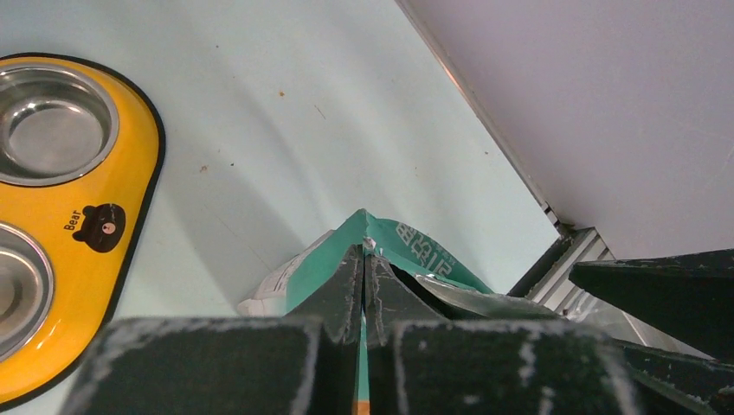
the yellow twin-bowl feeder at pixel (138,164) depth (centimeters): 41.5
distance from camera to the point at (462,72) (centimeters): 70.3
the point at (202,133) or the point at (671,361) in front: point at (671,361)
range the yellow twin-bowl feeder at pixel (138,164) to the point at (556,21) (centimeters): 59.0
